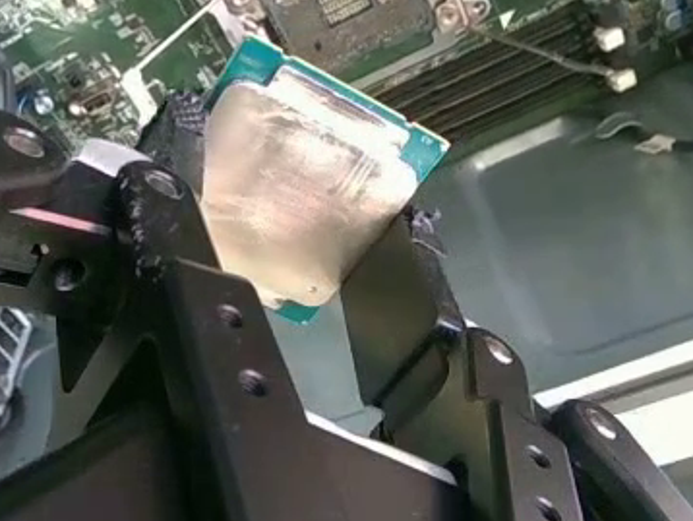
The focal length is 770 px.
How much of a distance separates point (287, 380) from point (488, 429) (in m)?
0.03

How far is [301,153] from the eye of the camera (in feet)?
0.46

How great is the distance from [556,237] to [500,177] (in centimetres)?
5.2

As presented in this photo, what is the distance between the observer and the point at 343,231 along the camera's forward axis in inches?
5.99

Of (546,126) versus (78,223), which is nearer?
(78,223)

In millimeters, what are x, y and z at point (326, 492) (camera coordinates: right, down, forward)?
(-2, 21, 71)

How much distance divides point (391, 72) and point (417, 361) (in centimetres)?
21.9

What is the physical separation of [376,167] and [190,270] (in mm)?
63

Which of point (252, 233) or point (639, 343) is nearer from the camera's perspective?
point (252, 233)

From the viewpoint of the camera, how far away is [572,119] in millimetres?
349

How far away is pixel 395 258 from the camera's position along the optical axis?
5.83 inches

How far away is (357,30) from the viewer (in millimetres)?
313

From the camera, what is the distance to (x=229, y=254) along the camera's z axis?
0.500ft

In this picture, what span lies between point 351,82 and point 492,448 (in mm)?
251

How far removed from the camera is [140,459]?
7.0 cm

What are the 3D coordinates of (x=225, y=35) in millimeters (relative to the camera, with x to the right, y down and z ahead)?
(-50, -93, 311)

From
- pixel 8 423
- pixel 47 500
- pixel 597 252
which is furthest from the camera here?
pixel 8 423

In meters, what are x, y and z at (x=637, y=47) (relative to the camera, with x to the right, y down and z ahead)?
(0.119, -0.088, 0.334)

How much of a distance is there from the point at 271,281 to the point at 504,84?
0.693ft

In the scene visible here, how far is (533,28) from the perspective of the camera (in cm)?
32.4

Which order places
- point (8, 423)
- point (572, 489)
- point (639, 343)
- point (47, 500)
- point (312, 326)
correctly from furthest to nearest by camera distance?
1. point (8, 423)
2. point (312, 326)
3. point (639, 343)
4. point (572, 489)
5. point (47, 500)

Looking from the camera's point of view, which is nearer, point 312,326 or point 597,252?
point 597,252

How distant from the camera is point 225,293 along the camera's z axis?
0.293 feet
